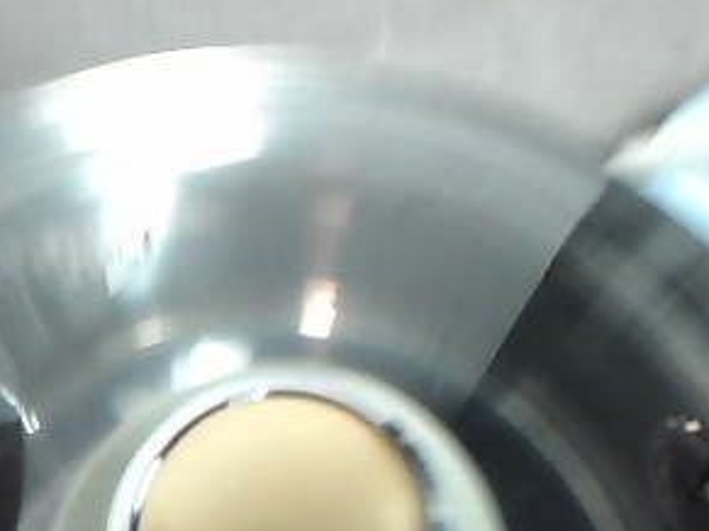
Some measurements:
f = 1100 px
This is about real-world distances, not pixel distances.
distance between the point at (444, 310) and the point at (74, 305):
91 mm
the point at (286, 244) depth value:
279 mm
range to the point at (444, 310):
279 mm
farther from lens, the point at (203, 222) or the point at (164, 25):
The point at (164, 25)
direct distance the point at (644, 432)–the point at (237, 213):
110 mm
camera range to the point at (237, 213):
270 mm
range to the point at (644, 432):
263 mm
